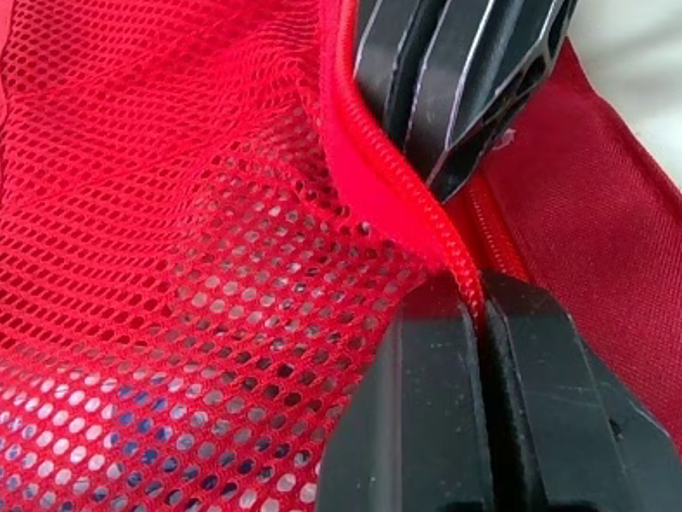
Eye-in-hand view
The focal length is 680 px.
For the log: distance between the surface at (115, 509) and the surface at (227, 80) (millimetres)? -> Roughly 102mm.
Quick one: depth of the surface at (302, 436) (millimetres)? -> Looks like 113mm.
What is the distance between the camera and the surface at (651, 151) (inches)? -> 5.5in.
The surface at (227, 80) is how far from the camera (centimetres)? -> Maybe 17.2cm.
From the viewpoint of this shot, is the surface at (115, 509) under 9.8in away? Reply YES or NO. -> YES.
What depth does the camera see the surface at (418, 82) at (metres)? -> Its depth is about 0.104m.
